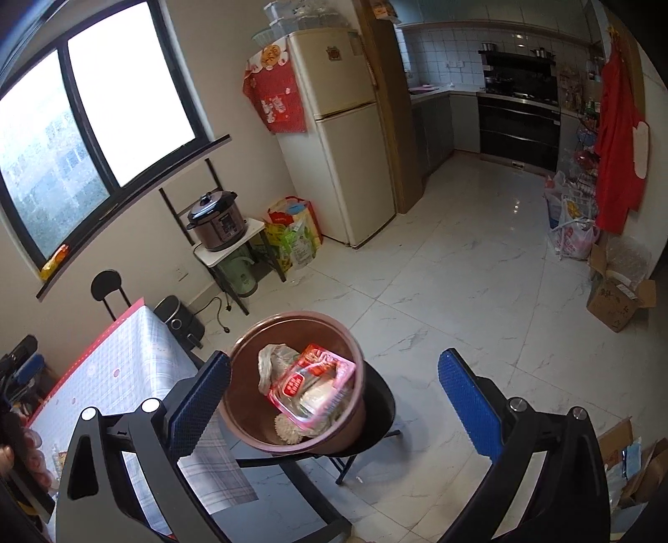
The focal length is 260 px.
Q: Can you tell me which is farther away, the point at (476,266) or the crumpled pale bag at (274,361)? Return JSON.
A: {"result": "point at (476,266)"}
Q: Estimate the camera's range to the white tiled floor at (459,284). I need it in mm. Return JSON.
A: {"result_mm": 1259}
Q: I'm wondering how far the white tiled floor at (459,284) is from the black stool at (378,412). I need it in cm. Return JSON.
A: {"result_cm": 96.3}
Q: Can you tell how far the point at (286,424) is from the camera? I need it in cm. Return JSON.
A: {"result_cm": 39.7}
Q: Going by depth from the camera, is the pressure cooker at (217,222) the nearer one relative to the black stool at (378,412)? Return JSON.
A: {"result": false}
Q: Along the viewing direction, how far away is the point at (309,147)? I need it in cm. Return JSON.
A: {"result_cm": 128.2}
